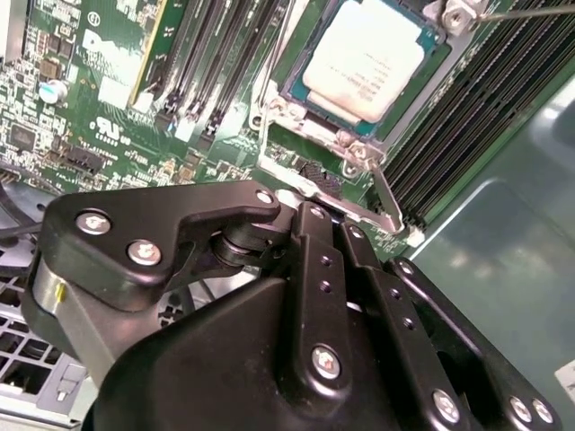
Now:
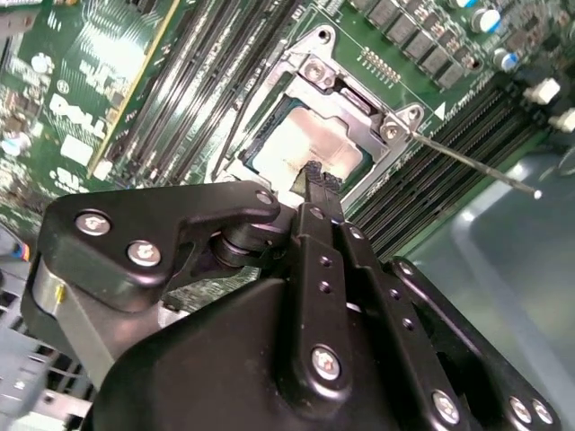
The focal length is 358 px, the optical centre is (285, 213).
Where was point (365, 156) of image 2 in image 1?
[426, 54]
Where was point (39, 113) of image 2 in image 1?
[72, 54]
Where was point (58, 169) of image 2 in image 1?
[98, 118]
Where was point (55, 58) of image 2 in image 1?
out of view
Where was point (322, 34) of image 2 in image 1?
out of view
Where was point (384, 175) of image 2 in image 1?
[447, 79]
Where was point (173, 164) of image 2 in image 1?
[216, 95]
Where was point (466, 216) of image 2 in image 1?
[546, 117]
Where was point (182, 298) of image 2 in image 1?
hidden
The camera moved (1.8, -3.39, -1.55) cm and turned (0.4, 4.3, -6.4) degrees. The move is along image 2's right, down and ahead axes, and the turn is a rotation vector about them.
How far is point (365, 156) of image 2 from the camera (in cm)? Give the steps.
In image 1: (426, 54)
Lens distortion: small
Without the rotation = (426, 54) rotated by (-0.4, -4.3, 6.4) degrees = (411, 76)
Parallax in y = 76 - 156 = -80 px
Pixels from centre = 76 - 213 = -137 px
Depth = (focal length * move down - pixels from centre * move ahead) / parallax = (358 * (-3.39) - (-137) * (-1.55)) / (-80) = (-1213.62 - 212.35) / (-80) = -1425.97 / (-80) = 17.8 cm
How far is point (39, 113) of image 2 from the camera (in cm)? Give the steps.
In image 1: (72, 54)
Lens distortion: small
Without the rotation = (72, 54) rotated by (-0.4, -4.3, 6.4) degrees = (55, 24)
Parallax in y = 24 - 113 = -89 px
Pixels from centre = 24 - 213 = -189 px
Depth = (focal length * move down - pixels from centre * move ahead) / parallax = (358 * (-3.39) - (-189) * (-1.55)) / (-89) = (-1213.62 - 292.95) / (-89) = -1506.57 / (-89) = 16.9 cm
